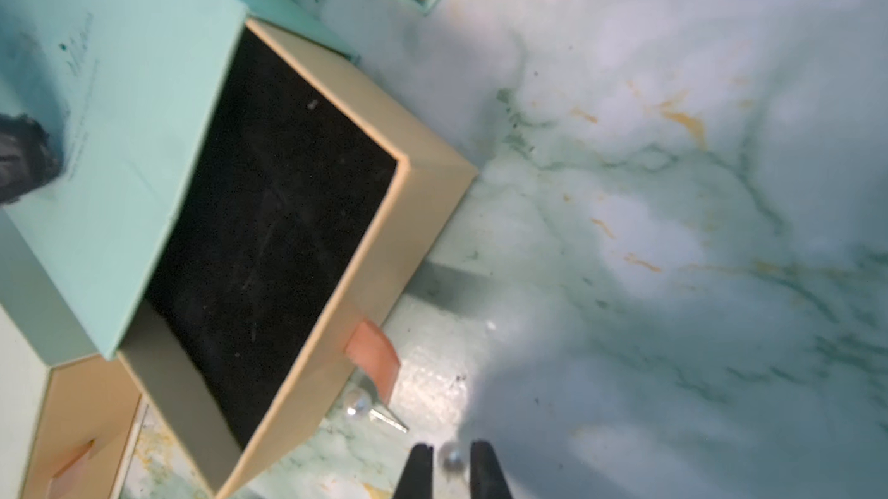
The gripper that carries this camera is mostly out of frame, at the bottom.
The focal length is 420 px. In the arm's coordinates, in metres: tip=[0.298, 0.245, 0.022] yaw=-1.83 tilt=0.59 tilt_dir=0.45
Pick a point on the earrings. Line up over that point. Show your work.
Earrings: pixel (356, 406)
Spot straight below the gripper: (456, 446)
Error right in the image ≈ -0.027 m
Error up in the image ≈ 0.006 m
Image right, in the arm's axes = (cos(yaw), sin(yaw)) = (cos(-1.83), sin(-1.83)) = (-0.256, -0.967)
Image up, in the arm's axes = (-sin(yaw), cos(yaw)) = (0.967, -0.256)
Move = error right · image right + error up · image up = -0.027 · (-0.256, -0.967) + 0.006 · (0.967, -0.256) = (0.013, 0.025) m
Target = tip + move = (0.298, 0.245) + (0.013, 0.025) = (0.311, 0.270) m
Length of the move = √(0.013² + 0.025²) = 0.028 m
Lined up to begin with (within 0.02 m)? 0.028 ≥ 0.02, so no
